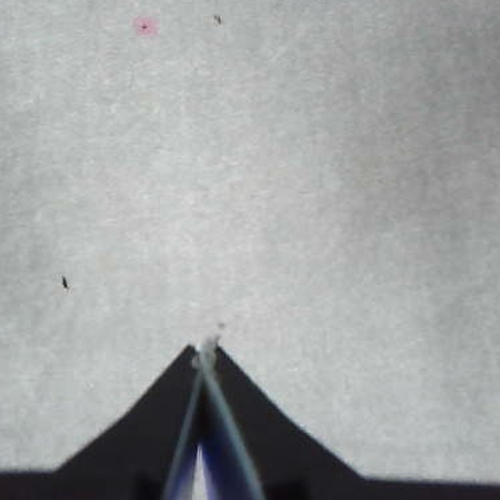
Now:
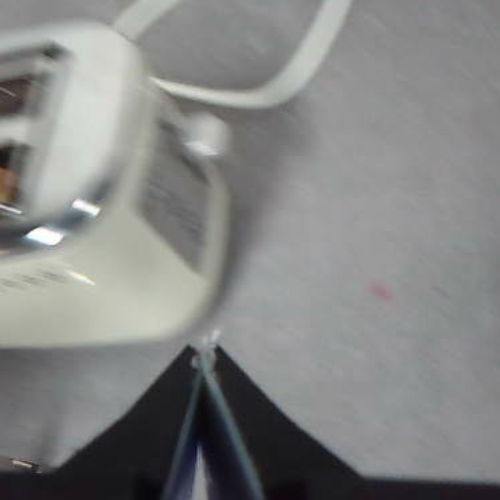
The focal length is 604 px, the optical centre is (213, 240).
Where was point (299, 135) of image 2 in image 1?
out of view
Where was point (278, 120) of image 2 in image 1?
out of view
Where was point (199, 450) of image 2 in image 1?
on the gripper
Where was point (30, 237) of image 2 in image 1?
out of view
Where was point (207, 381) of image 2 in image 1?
on the gripper
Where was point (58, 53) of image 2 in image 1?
out of view
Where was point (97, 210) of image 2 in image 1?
out of view
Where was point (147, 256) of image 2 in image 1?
out of view
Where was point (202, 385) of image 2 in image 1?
on the gripper
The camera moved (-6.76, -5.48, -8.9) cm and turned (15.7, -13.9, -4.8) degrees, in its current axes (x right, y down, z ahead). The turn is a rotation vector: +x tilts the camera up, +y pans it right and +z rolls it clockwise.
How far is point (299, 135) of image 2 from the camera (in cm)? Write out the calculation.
Same point in image 1: out of view, so can't triangulate
Depth by eye ≈ 48.0 cm
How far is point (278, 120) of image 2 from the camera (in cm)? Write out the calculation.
Same point in image 1: out of view, so can't triangulate
Depth by eye ≈ 49.2 cm
